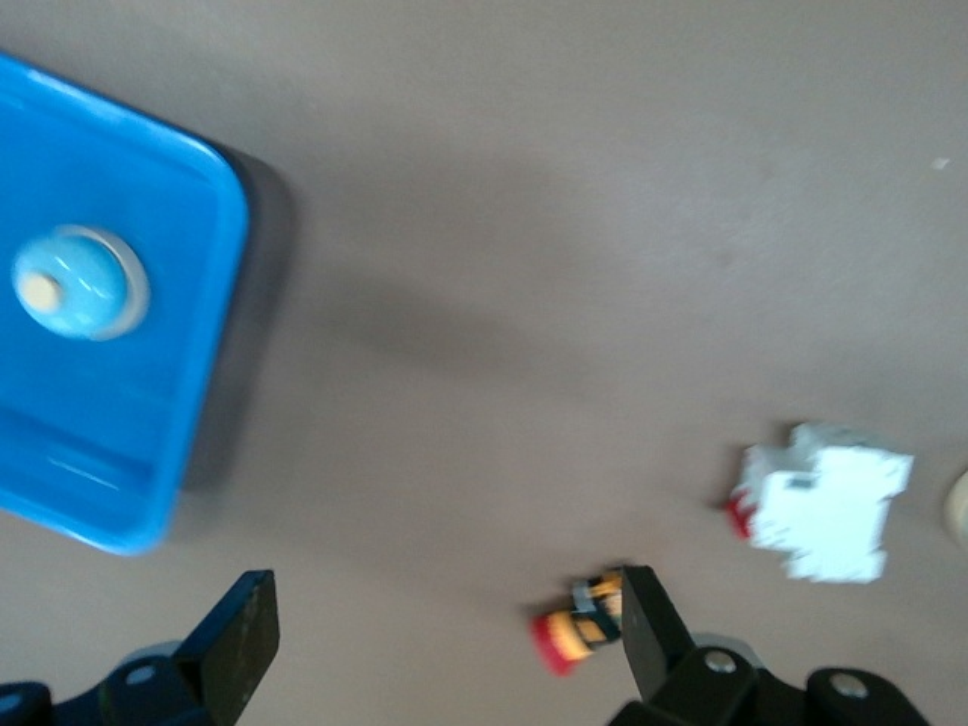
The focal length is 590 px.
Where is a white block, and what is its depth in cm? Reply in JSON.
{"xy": [825, 507], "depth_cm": 30.3}
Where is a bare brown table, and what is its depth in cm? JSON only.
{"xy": [605, 198], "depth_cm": 30.5}
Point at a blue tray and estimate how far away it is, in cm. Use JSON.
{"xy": [189, 371], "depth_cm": 32.4}
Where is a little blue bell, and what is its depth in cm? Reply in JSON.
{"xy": [76, 282], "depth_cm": 31.2}
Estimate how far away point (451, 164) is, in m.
0.309
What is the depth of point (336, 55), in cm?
30.0
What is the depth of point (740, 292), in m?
0.311
